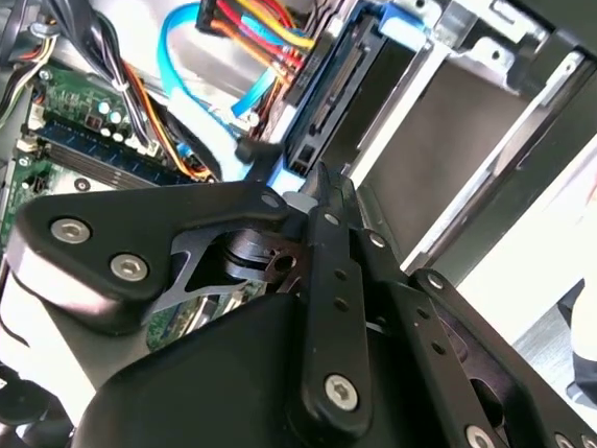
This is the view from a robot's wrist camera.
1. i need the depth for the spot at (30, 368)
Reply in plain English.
I'd say 74mm.
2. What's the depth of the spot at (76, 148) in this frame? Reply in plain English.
That's 286mm.
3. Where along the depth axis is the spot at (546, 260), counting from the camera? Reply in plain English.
The depth is 406mm.
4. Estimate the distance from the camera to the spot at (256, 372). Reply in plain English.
69mm or so.
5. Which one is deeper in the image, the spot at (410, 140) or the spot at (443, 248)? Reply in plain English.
The spot at (410, 140), it's more distant.
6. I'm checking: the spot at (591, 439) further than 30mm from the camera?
yes
